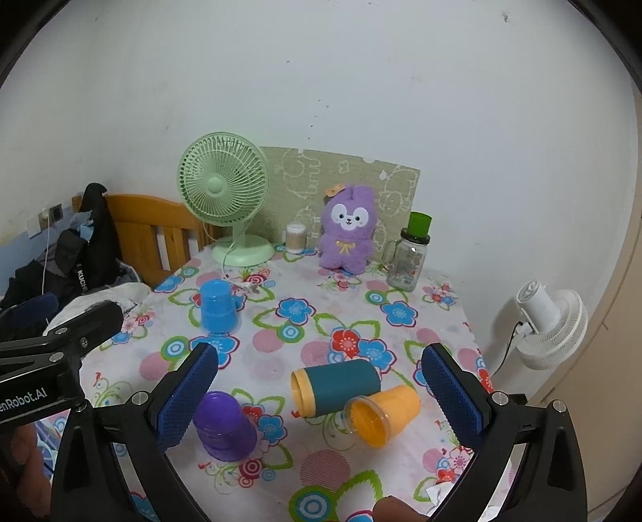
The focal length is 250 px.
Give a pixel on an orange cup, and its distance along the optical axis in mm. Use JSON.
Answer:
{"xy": [383, 414], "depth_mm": 227}

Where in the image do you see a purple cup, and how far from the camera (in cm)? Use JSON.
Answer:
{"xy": [224, 428], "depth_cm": 18.8}

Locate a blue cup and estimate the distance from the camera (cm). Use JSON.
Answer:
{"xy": [218, 306], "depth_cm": 37.0}

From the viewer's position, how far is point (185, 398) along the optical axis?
73 millimetres

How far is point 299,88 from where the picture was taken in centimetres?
51.3

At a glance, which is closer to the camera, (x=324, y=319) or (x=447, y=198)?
(x=324, y=319)

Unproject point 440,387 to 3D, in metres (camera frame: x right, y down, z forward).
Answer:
(0.049, 0.046, 0.084)

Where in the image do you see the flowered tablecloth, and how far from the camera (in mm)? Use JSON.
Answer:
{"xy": [281, 361], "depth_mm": 367}

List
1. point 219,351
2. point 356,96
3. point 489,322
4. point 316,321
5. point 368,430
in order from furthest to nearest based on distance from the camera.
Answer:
point 489,322, point 356,96, point 316,321, point 219,351, point 368,430

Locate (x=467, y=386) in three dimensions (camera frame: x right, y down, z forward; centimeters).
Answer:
(5.3, 4.0, 7.1)

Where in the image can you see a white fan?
(550, 321)

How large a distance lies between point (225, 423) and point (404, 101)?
0.723 m

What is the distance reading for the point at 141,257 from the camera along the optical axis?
83.1 centimetres

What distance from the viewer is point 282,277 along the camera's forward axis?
579 millimetres

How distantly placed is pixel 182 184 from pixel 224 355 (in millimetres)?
392

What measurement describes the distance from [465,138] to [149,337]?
853 millimetres

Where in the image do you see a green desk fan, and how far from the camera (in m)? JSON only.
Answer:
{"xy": [226, 199], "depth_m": 0.476}

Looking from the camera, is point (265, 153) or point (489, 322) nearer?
point (265, 153)

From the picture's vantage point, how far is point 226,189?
46.3 centimetres

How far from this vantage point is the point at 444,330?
18.28 inches

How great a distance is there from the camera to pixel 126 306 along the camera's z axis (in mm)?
547

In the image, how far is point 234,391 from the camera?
30.7 cm

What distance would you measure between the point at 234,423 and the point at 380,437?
179mm
